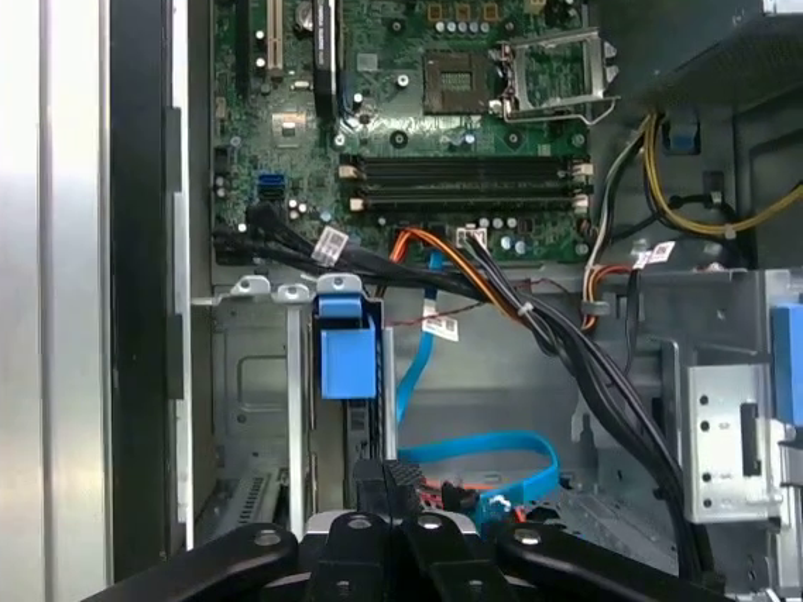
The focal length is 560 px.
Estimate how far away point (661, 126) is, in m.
0.379
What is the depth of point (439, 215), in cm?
35.6
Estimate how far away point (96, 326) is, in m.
0.370
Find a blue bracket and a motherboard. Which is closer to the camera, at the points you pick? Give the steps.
Blue bracket: pixel (346, 347), depth: about 21.7 cm
Motherboard: pixel (361, 83), depth: about 36.4 cm
Comparison: 21.7 < 36.4
Closer: blue bracket
